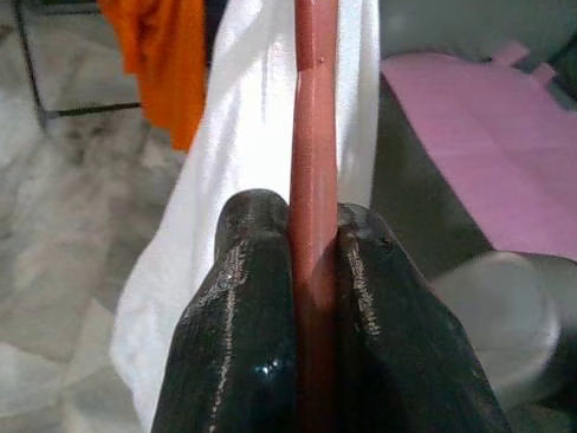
For this image, determine the depth of the surface at 375,267.
Options: 3 inches | 5 inches
=> 3 inches
Checking: how far is the surface at 330,283 from my camera right now?
Options: 3 inches | 14 inches | 6 inches | 29 inches
=> 3 inches
How far does the surface at 110,218 lie from the point of view of this shot?
Options: 45 inches | 84 inches
=> 45 inches
camera to the surface at 561,351 distance pls
Options: 36 inches | 64 inches | 20 inches | 11 inches
=> 11 inches
need distance the surface at 426,150 to the surface at 330,283
Options: 14 inches | 30 inches
=> 30 inches
